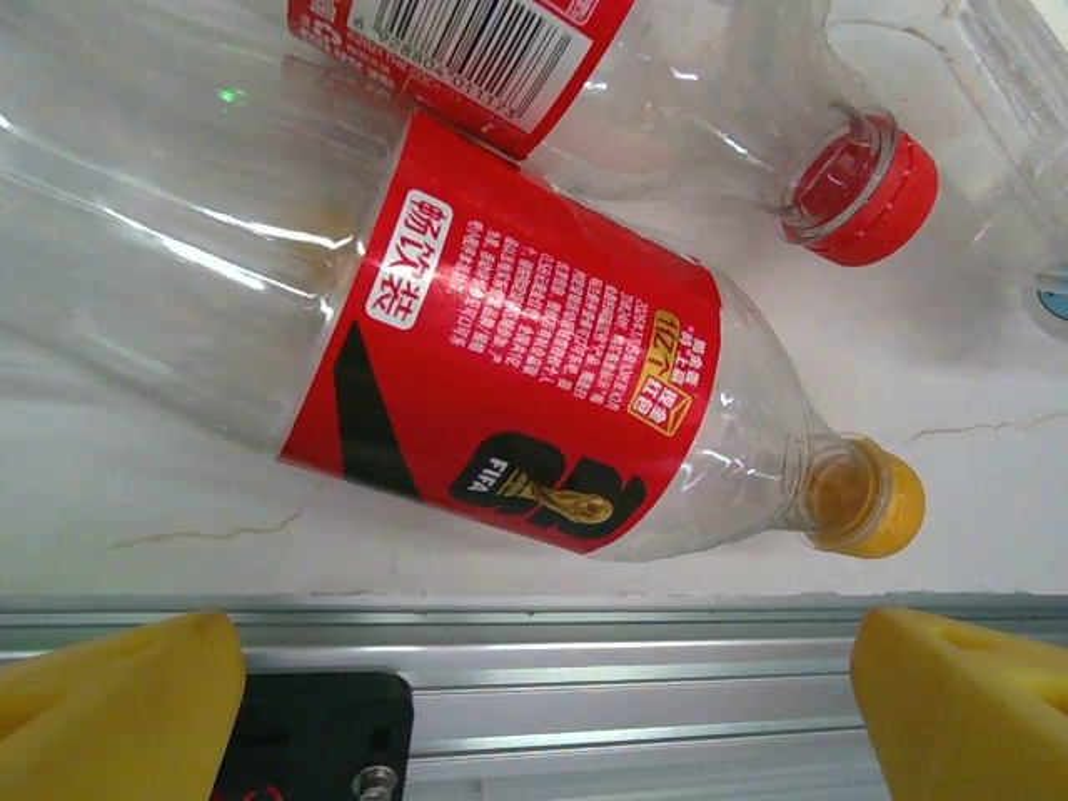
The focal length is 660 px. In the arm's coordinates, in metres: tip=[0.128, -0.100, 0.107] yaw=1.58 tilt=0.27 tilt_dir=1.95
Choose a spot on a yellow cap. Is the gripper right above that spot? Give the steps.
Yellow cap: at (876, 501)
Where the gripper would land: (501, 529)
Gap right in the image ≈ 0.099 m
Gap up in the image ≈ -0.017 m, ignoring height (the point only appears above the landing spot because of the viewpoint)
Image right, in the arm's axes = (cos(yaw), sin(yaw)) = (cos(1.58), sin(1.58)) = (-0.009, 1.000)
Image up, in the arm's axes = (-sin(yaw), cos(yaw)) = (-1.000, -0.009)
Move = gap right * image right + gap up * image up = 0.099 * (-0.009, 1.000) + (-0.017) * (-1.000, -0.009) = (0.016, 0.099) m
New position = tip + move = (0.128, -0.100) + (0.016, 0.099) = (0.144, -0.001) m
Distance to move = sqrt(0.016^2 + 0.099^2) = 0.100 m
Lined up (within 0.02 m)? 0.100 >= 0.02, so no
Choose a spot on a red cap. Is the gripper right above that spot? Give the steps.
Red cap: at (883, 204)
Where the gripper would land: (501, 529)
Gap right in the image ≈ 0.088 m
Gap up in the image ≈ 0.055 m
Image right, in the arm's axes = (cos(yaw), sin(yaw)) = (cos(1.58), sin(1.58)) = (-0.009, 1.000)
Image up, in the arm's axes = (-sin(yaw), cos(yaw)) = (-1.000, -0.009)
Move = gap right * image right + gap up * image up = 0.088 * (-0.009, 1.000) + 0.055 * (-1.000, -0.009) = (-0.056, 0.088) m
New position = tip + move = (0.128, -0.100) + (-0.056, 0.088) = (0.072, -0.012) m
Distance to move = sqrt((-0.056)^2 + 0.088^2) = 0.104 m
Lined up (within 0.02 m)? 0.104 >= 0.02, so no
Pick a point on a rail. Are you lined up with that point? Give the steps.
Rail: at (668, 710)
Where the gripper would land: (501, 529)
Gap right in the image ≈ 0.068 m
Gap up in the image ≈ -0.118 m
Image right, in the arm's axes = (cos(yaw), sin(yaw)) = (cos(1.58), sin(1.58)) = (-0.009, 1.000)
Image up, in the arm's axes = (-sin(yaw), cos(yaw)) = (-1.000, -0.009)
Move = gap right * image right + gap up * image up = 0.068 * (-0.009, 1.000) + (-0.118) * (-1.000, -0.009) = (0.117, 0.069) m
New position = tip + move = (0.128, -0.100) + (0.117, 0.069) = (0.245, -0.031) m
Distance to move = sqrt(0.117^2 + 0.069^2) = 0.136 m
Lined up (within 0.02 m)? 0.136 >= 0.02, so no
